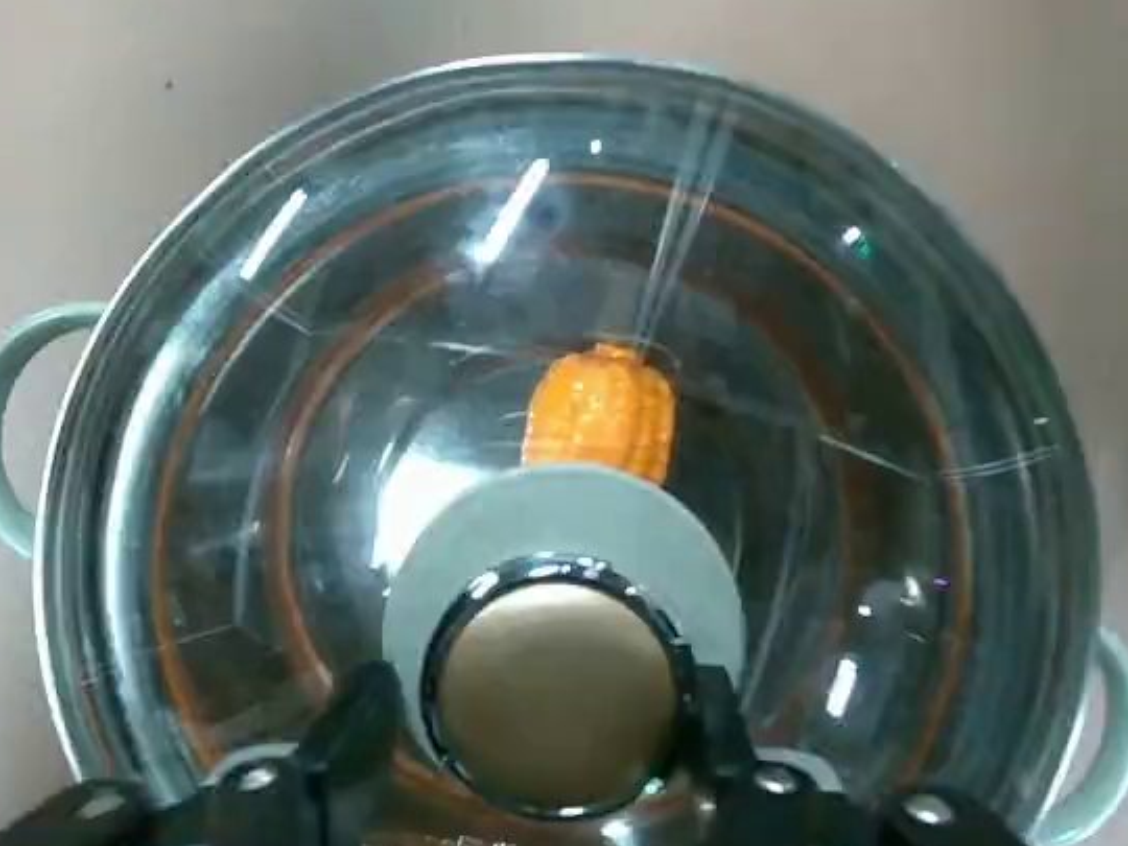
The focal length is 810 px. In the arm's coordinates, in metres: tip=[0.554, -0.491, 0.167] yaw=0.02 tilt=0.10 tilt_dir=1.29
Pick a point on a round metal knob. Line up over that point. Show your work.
Round metal knob: pixel (556, 682)
Where the gripper would land: (543, 700)
Offset right in the picture ≈ 0.003 m
Offset up in the picture ≈ 0.011 m
Picture right, in the arm's axes = (cos(yaw), sin(yaw)) = (cos(0.02), sin(0.02)) = (1.000, 0.020)
Picture up, in the arm's axes = (-sin(yaw), cos(yaw)) = (-0.020, 1.000)
Move = offset right × picture right + offset up × picture up = 0.003 × (1.000, 0.020) + 0.011 × (-0.020, 1.000) = (0.003, 0.011) m
Target = tip + move = (0.554, -0.491) + (0.003, 0.011) = (0.557, -0.480) m
Length of the move = √(0.003² + 0.011²) = 0.011 m
Lined up before the move (within 0.02 m)? 0.011 < 0.02, so yes
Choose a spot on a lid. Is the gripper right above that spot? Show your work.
Lid: pixel (548, 368)
Where the gripper would land: (543, 700)
Offset right in the picture ≈ -0.001 m
Offset up in the picture ≈ 0.066 m
Picture right, in the arm's axes = (cos(yaw), sin(yaw)) = (cos(0.02), sin(0.02)) = (1.000, 0.020)
Picture up, in the arm's axes = (-sin(yaw), cos(yaw)) = (-0.020, 1.000)
Move = offset right × picture right + offset up × picture up = -0.001 × (1.000, 0.020) + 0.066 × (-0.020, 1.000) = (-0.002, 0.066) m
Target = tip + move = (0.554, -0.491) + (-0.002, 0.066) = (0.552, -0.425) m
Length of the move = √((-0.002)² + 0.066²) = 0.066 m
Lined up (within 0.02 m)? 0.066 ≥ 0.02, so no
